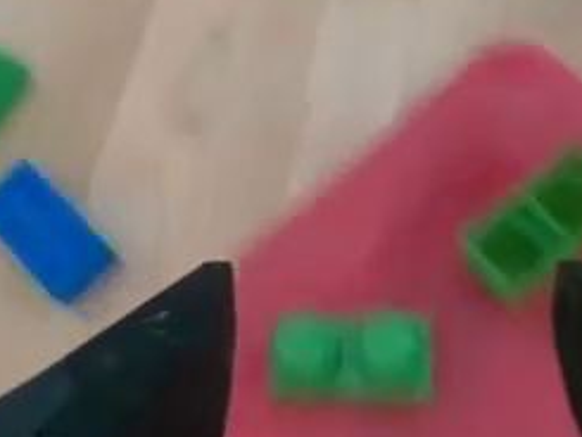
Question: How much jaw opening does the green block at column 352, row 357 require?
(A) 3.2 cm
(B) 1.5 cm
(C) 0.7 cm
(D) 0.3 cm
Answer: (A) 3.2 cm

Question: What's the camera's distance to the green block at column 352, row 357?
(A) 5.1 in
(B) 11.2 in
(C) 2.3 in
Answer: (B) 11.2 in

